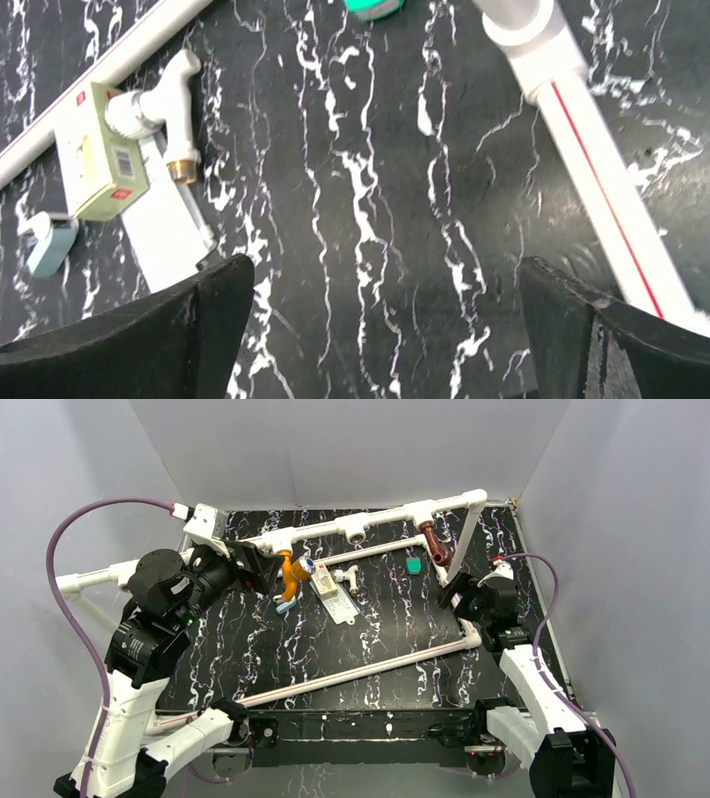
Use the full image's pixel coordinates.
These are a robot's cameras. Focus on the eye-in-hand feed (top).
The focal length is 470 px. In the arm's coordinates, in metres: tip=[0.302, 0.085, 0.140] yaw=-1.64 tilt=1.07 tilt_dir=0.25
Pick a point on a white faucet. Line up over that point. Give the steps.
White faucet: pixel (161, 114)
Where the gripper would land: (505, 264)
Error right in the picture ≈ -0.275 m
Error up in the picture ≈ 0.122 m
Picture right, in the arm's axes = (cos(yaw), sin(yaw)) = (cos(-1.64), sin(-1.64)) = (-0.069, -0.998)
Picture up, in the arm's axes = (-sin(yaw), cos(yaw)) = (0.998, -0.069)
Move = error right × picture right + error up × picture up = -0.275 × (-0.069, -0.998) + 0.122 × (0.998, -0.069) = (0.141, 0.266) m
Target = tip + move = (0.302, 0.085) + (0.141, 0.266) = (0.443, 0.351) m
Length of the move = √(0.141² + 0.266²) = 0.301 m
Lined up already (within 0.02 m)? 0.301 ≥ 0.02, so no
